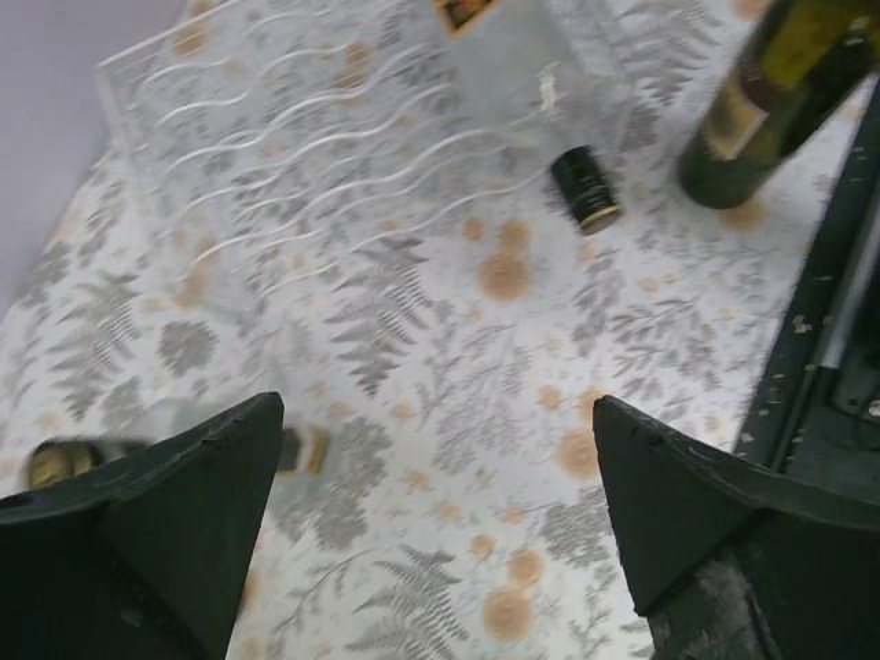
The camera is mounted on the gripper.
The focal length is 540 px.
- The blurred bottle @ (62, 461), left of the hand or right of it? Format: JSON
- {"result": "left"}
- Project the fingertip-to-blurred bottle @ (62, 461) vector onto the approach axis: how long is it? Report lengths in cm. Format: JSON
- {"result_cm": 1.9}
